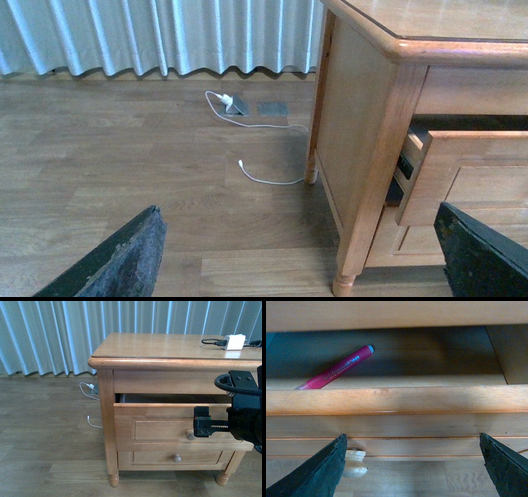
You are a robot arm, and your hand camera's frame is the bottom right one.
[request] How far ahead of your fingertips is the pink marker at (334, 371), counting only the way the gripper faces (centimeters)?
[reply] 13.0 cm
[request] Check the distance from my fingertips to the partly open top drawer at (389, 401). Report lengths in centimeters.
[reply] 3.6 cm
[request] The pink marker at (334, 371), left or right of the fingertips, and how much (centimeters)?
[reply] 9.2 cm left
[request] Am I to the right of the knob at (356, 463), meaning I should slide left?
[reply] yes
